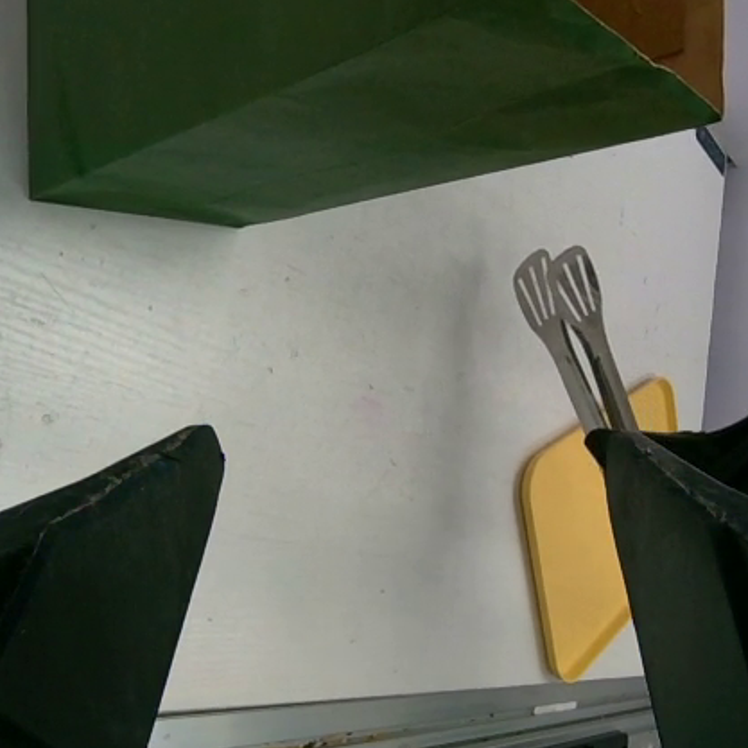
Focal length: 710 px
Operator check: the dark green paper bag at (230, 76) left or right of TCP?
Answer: Going by the photo, left.
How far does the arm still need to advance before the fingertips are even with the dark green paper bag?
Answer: Around 0.110 meters forward.
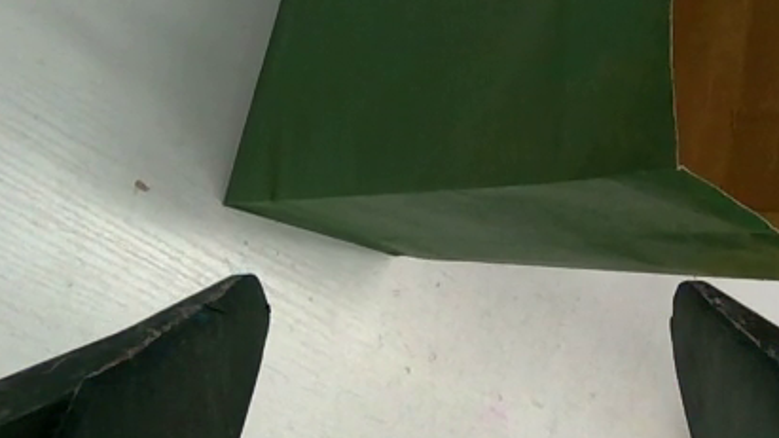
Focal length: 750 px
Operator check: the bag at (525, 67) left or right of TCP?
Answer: Going by the photo, right.
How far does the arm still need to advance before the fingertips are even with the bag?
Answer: Around 0.093 meters forward.
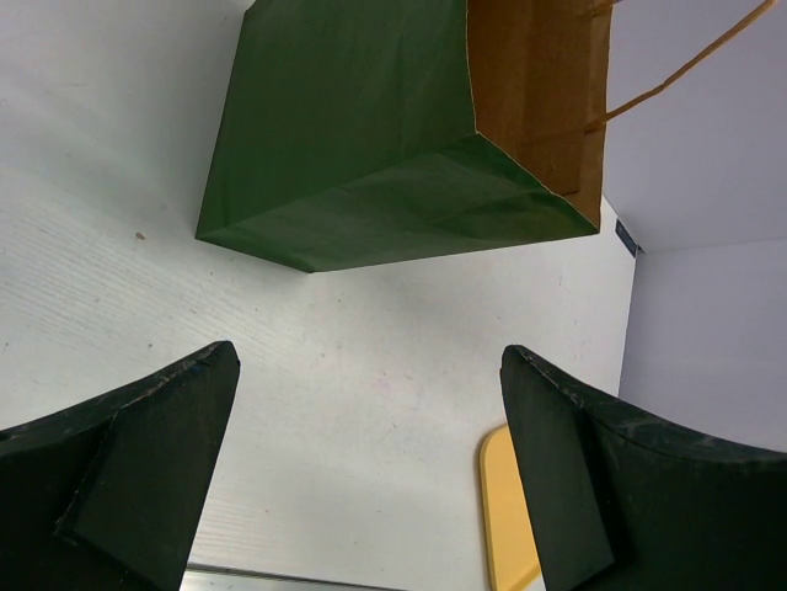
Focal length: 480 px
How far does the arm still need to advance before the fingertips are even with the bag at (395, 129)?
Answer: Around 0.111 meters forward.
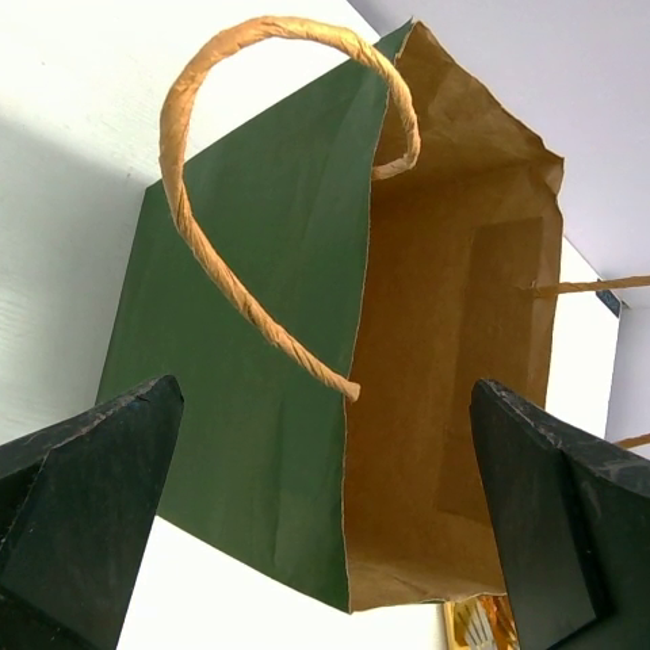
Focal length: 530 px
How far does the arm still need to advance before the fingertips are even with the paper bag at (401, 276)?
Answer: Around 0.146 meters forward.
